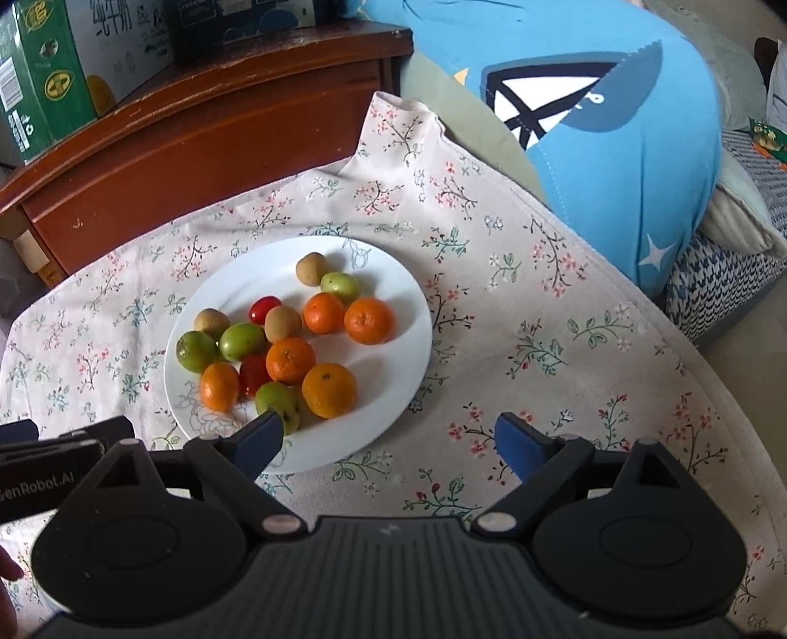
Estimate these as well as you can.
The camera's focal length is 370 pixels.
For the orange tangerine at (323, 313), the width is 30 millimeters.
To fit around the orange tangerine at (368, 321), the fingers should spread 35 millimeters.
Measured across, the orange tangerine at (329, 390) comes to 34 millimeters.
